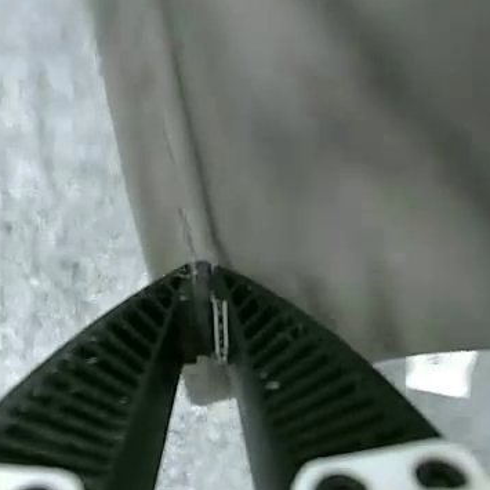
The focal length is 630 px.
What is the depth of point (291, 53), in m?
0.139
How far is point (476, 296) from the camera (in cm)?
15.4
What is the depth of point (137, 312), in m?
0.110
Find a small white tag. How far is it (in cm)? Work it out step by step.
Position in the image: (434, 373)
Endpoints: (406, 374), (471, 374)
Span in pixels = 471 - 406 = 65 px
Physical span ≈ 1.8 cm
Distance = focal length · physical span / span in pixels = 630 · 1.8 / 65 = 17.4 cm
